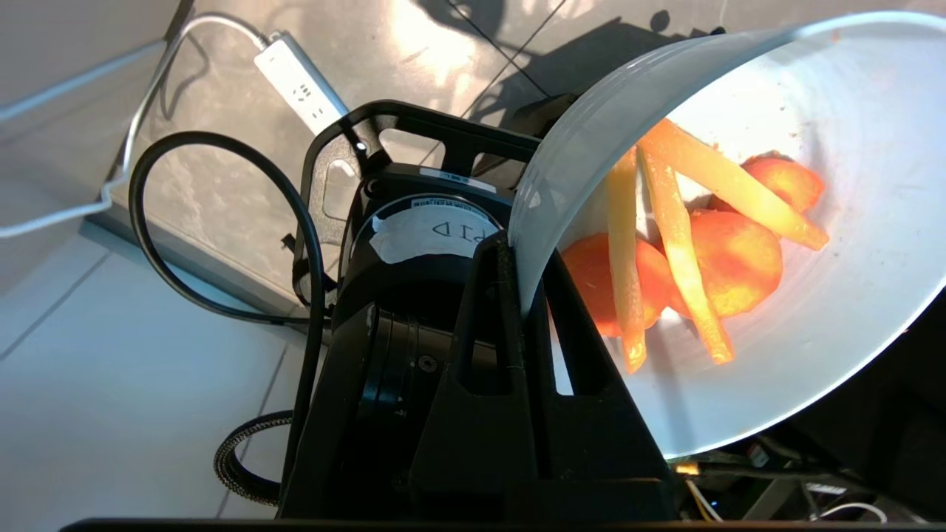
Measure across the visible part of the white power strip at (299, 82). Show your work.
Physical span ≈ 6.4 cm
Edges: (282, 96), (316, 69)
Apparent span = √((316 - 282)² + (96 - 69)²) = 43 px
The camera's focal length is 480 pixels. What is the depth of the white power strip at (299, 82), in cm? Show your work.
Distance from the camera = focal length · physical span / apparent span = 480 · 6.4 / 43 = 71.4 cm
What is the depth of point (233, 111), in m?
0.75
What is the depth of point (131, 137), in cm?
65.9
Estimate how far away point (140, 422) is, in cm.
65.8
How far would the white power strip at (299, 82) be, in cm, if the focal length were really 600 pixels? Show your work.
Distance from the camera = focal length · physical span / apparent span = 600 · 6.4 / 43 = 89.3 cm
